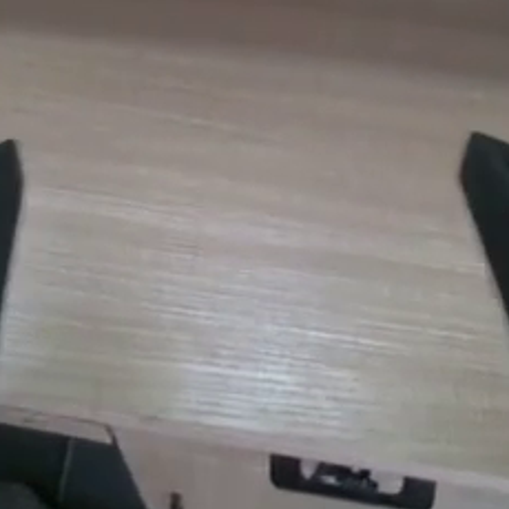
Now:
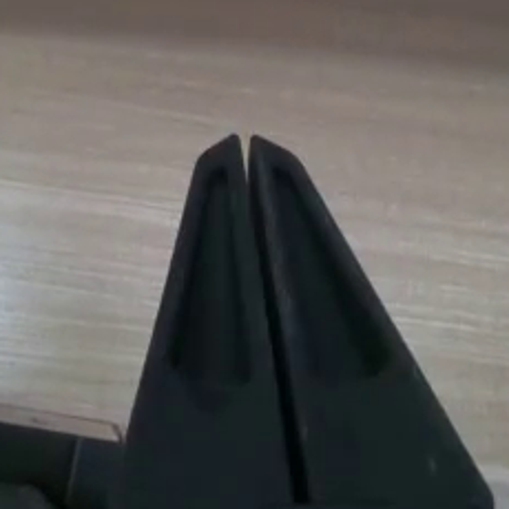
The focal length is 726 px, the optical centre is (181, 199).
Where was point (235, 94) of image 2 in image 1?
[235, 97]
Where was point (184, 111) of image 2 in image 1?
[184, 114]
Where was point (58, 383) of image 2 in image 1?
[53, 384]
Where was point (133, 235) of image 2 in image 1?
[131, 237]
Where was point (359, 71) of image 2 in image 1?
[359, 77]
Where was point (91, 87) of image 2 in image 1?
[91, 88]
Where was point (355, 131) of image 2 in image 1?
[354, 137]
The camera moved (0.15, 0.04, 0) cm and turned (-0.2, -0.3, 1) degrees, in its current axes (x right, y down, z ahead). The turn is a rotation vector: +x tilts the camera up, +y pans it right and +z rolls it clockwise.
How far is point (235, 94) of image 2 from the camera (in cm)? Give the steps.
Match in image 1: (235, 97)
Lens distortion: small
Corrected for the turn = (235, 97) rotated by (0.2, 0.3, -1) degrees = (237, 93)
Disparity in x = 237 - 235 = 2 px, too small to triangulate
Depth: about 49.8 cm
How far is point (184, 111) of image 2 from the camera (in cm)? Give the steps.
Match in image 1: (184, 114)
Lens distortion: small
Corrected for the turn = (184, 114) rotated by (0.2, 0.3, -1) degrees = (186, 111)
Disparity in x = 186 - 184 = 2 px, too small to triangulate
Depth: about 49.0 cm
